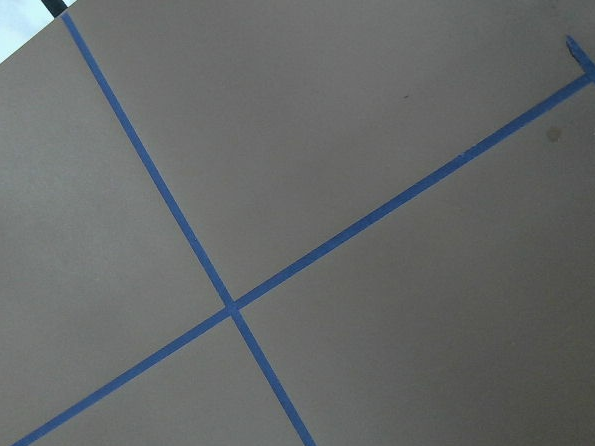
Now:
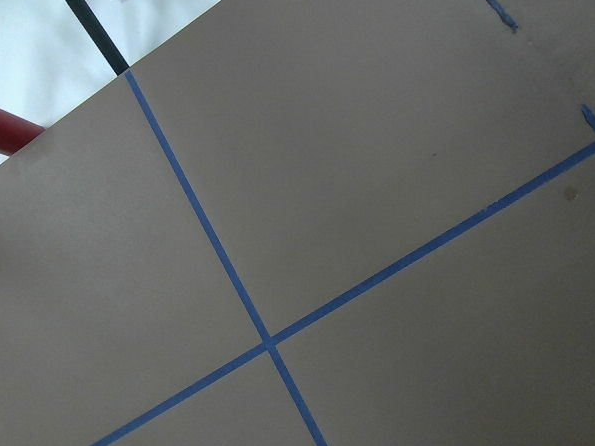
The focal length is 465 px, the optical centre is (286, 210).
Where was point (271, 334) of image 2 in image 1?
[234, 298]
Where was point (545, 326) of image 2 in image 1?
[526, 278]
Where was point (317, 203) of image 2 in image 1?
[280, 154]
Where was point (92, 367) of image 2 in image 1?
[41, 342]
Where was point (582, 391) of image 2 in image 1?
[565, 344]
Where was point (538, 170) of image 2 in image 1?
[519, 110]
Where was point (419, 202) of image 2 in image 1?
[391, 149]
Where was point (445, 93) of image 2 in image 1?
[418, 27]
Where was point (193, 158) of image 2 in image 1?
[142, 109]
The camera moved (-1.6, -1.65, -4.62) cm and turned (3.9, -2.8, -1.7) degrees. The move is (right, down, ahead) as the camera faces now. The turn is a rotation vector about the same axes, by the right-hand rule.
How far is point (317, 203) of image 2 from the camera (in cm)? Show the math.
Match in image 1: (280, 154)
Lens distortion: small
Corrected for the turn = (280, 154) rotated by (-3.9, 2.8, 1.7) degrees = (304, 186)
Parallax in y = 186 − 203 = -17 px
Pixels from centre = 186 − 210 = -24 px
Depth = (focal length × move down − pixels from centre × move ahead) / parallax = (465 × (-1.65) − (-24) × (-4.62)) / (-17) = (-767.25 − 110.88) / (-17) = -878.13 / (-17) = 51.7 cm
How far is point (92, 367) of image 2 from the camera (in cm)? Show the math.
Match in image 1: (41, 342)
Lens distortion: small
Corrected for the turn = (41, 342) rotated by (-3.9, 2.8, 1.7) degrees = (60, 366)
Parallax in x = 60 − 92 = -32 px
Pixels from centre = 60 − 286 = -226 px
Depth = (focal length × move right − pixels from centre × move ahead) / parallax = (465 × (-1.6) − (-226) × (-4.62)) / (-32) = (-744 − 1044.12) / (-32) = -1788.12 / (-32) = 55.9 cm
